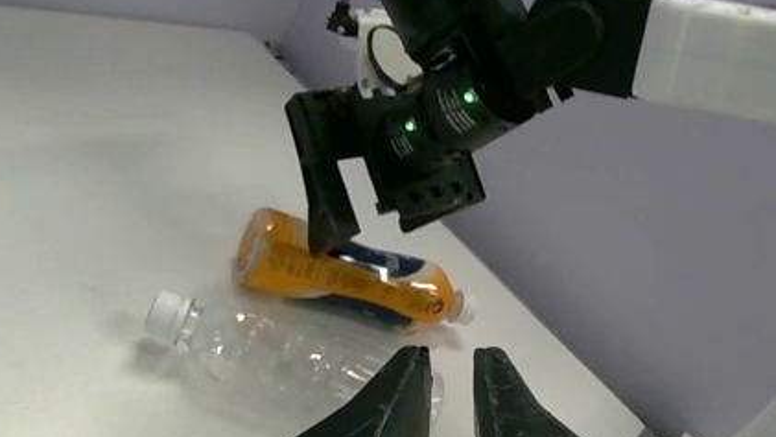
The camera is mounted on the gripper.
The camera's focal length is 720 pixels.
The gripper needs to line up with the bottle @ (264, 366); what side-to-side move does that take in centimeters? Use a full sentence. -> In the left-right direction, the bottle @ (264, 366) is displaced from the claw by 14.8 centimetres to the left.
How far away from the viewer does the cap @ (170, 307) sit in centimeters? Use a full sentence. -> Relative to the camera, the cap @ (170, 307) sits at a depth of 46.0 centimetres.
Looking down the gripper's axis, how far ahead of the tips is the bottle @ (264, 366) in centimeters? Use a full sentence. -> The along-axis distance from the fingertips to the bottle @ (264, 366) works out to 20.1 centimetres.
